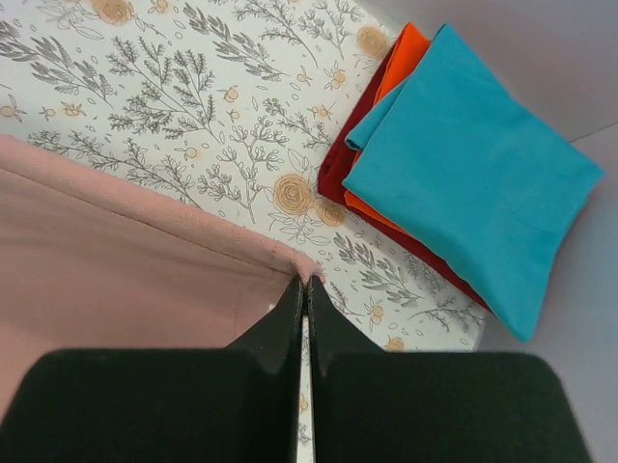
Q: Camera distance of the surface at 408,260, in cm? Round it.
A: 38 cm
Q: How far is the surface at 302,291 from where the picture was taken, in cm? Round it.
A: 13 cm
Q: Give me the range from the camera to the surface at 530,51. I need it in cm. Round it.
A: 41 cm
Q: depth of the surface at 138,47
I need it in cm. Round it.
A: 32 cm
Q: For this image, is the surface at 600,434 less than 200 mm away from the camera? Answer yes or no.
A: no
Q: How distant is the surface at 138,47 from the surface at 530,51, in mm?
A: 402 mm
